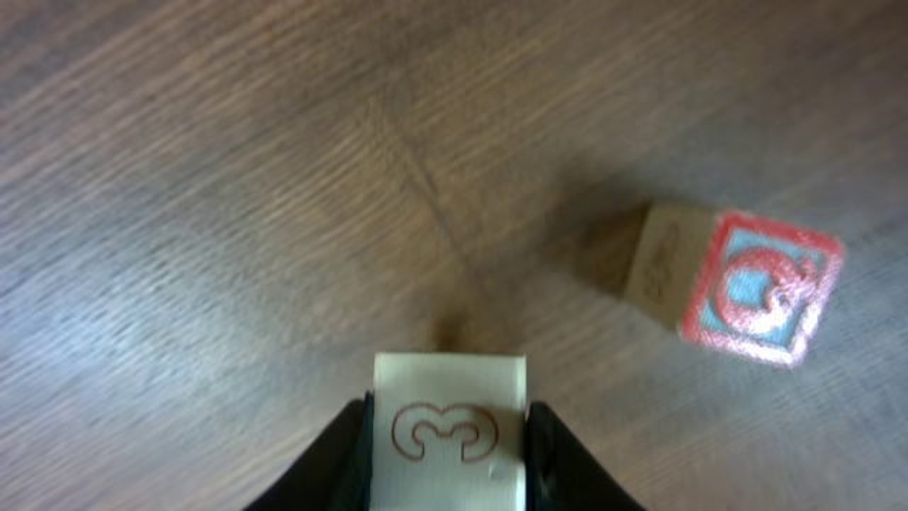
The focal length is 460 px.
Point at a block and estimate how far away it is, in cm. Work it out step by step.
Position in the image: (732, 277)
Endpoints: (714, 348), (750, 214)
Span in the image = sqrt((750 - 714)^2 + (348 - 214)^2) = 139 px
Actual span ≈ 2.9 cm
Depth = focal length * actual span / span in the image = 460 * 2.9 / 139 = 9.6 cm
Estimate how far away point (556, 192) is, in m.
0.12
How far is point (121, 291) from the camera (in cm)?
12.3
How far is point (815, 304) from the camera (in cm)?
9.8
